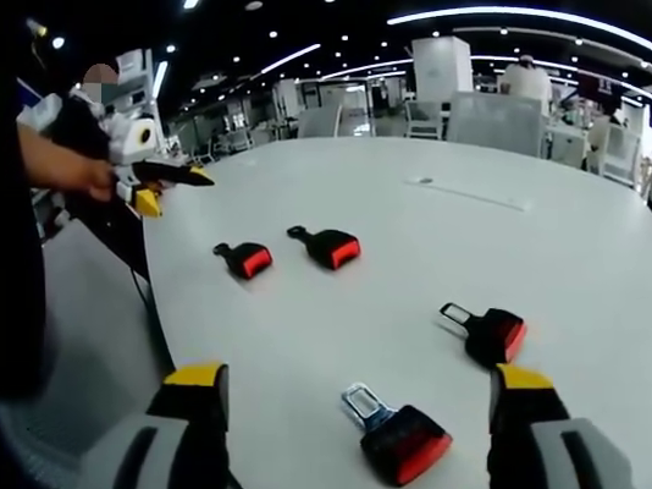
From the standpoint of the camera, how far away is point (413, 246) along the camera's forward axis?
350 millimetres

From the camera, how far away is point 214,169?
1.294 meters

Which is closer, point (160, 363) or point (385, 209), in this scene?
point (160, 363)

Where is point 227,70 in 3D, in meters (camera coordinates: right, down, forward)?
(-2.483, -4.247, 4.922)

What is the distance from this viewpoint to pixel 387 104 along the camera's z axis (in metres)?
5.665

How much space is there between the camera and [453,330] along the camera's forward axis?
0.216m

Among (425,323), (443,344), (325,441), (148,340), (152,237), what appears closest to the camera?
(325,441)

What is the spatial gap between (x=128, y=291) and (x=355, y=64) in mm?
7437

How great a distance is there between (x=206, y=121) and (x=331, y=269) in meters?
7.231

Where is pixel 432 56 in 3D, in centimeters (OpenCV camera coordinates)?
(205.3, -386.0, 388.1)

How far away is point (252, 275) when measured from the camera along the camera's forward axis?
13.66 inches

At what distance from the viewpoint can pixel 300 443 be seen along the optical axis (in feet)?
0.497

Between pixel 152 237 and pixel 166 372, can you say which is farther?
pixel 152 237

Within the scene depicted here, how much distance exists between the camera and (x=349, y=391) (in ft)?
0.606

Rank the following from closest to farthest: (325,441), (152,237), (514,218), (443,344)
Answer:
(325,441) → (443,344) → (514,218) → (152,237)

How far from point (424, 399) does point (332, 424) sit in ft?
0.245

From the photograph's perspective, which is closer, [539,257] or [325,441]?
[325,441]

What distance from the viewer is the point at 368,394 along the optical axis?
17.8cm

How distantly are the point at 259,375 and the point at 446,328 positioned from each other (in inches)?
7.24

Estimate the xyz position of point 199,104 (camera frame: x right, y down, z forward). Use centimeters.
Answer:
(-344.5, -374.5, 557.8)

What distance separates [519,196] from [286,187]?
586 mm

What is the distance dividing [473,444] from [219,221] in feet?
1.969

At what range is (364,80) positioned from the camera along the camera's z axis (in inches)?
224.31
